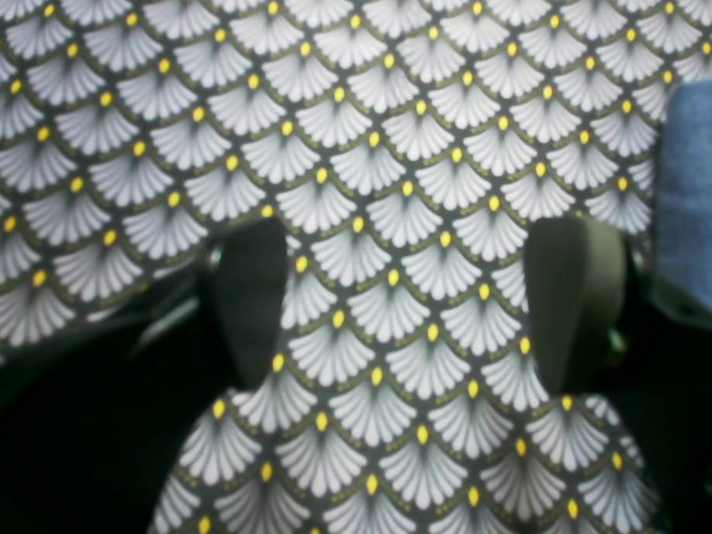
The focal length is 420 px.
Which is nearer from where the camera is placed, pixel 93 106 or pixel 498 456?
pixel 498 456

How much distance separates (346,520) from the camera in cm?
15.6

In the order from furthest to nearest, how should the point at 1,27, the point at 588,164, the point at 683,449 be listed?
the point at 1,27 > the point at 588,164 > the point at 683,449

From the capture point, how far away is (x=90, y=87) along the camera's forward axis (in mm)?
200

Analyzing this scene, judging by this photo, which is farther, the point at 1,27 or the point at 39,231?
the point at 1,27

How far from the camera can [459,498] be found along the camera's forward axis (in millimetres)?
155

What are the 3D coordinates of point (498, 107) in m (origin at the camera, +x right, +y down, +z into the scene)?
(0.067, -0.075, 0.191)

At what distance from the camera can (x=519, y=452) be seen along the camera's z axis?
15.8cm

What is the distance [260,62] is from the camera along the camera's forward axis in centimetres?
20.0

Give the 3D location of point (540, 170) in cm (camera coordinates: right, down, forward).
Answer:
(8.5, -4.4, 18.3)

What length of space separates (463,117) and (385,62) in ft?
0.15

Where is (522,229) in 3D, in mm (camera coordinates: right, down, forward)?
(74, -17, 178)

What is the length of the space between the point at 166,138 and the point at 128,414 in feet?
0.51

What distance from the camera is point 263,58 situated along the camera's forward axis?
200mm

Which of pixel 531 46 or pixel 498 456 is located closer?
pixel 498 456

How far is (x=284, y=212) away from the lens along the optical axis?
184mm

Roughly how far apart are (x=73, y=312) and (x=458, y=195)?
163 mm

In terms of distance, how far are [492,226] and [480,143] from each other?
0.04 meters

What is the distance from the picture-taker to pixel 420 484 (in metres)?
0.16

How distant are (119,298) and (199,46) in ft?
0.39

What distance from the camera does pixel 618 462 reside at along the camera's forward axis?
0.15 metres

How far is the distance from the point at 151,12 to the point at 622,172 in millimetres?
230

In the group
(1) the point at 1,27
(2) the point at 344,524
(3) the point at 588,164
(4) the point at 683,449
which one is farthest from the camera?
(1) the point at 1,27
